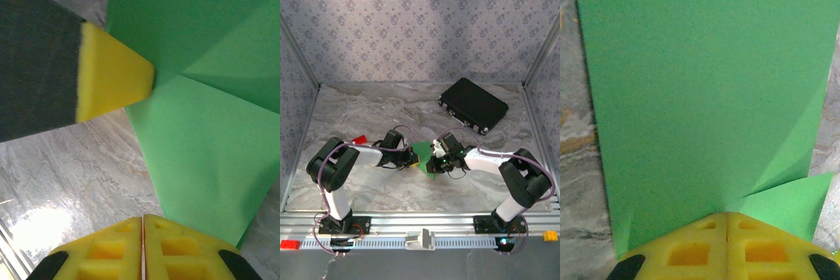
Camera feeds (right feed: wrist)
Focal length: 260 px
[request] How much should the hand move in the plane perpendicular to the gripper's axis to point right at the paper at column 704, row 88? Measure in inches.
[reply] 0.2 inches to the left / 2.0 inches up
